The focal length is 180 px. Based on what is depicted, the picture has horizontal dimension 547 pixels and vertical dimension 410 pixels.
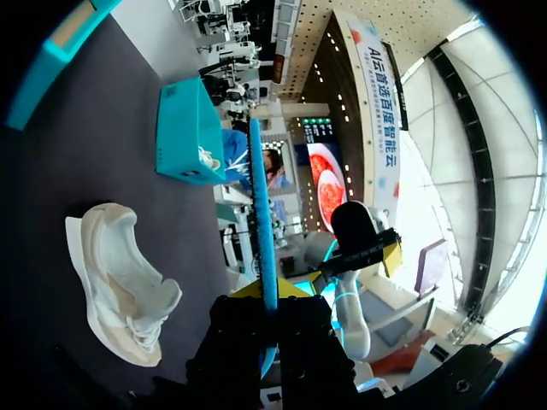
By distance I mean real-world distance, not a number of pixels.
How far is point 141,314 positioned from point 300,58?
8473mm

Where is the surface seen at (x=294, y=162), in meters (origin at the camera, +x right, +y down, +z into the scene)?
(0.900, -1.837, 6.943)

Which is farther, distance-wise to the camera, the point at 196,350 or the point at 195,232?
the point at 195,232

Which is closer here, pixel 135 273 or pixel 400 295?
pixel 135 273

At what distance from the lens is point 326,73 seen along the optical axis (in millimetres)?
5798

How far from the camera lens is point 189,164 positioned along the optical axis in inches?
17.19

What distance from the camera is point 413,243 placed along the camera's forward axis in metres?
4.67

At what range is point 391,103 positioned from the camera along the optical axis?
15.580 ft

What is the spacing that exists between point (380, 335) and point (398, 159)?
5.92m

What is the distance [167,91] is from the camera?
418 mm

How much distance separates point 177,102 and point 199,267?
60.5 centimetres

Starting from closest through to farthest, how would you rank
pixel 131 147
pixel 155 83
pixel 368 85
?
pixel 131 147, pixel 155 83, pixel 368 85

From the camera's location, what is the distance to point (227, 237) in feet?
11.46

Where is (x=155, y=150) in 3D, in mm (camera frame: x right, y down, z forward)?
(-332, -167, 419)

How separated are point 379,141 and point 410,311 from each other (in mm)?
5614

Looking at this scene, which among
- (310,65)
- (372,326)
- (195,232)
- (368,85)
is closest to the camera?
(195,232)

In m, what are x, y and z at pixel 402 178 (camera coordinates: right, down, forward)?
(4.770, -1.110, 5.301)

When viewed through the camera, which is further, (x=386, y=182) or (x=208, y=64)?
(x=386, y=182)

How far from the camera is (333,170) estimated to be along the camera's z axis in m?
6.62

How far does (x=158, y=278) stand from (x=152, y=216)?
0.24m

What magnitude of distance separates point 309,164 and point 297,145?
947mm

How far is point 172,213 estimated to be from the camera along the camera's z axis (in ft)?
1.66

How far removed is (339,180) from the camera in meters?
6.60
